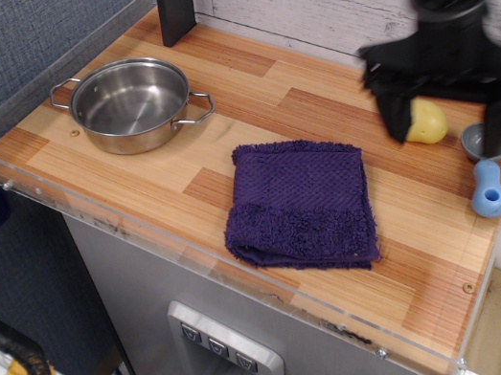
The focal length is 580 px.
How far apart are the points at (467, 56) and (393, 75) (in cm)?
5.0
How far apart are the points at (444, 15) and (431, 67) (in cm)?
4.4
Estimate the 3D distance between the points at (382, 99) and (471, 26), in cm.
7.2
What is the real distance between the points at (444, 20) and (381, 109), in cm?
8.6
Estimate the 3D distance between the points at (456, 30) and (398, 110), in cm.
7.2
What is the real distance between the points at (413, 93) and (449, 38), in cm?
5.6
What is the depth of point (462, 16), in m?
0.284
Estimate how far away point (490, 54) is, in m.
0.323
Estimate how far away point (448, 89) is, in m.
0.340
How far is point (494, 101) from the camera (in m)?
0.323
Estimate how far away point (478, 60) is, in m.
0.322
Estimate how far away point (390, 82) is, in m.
0.346
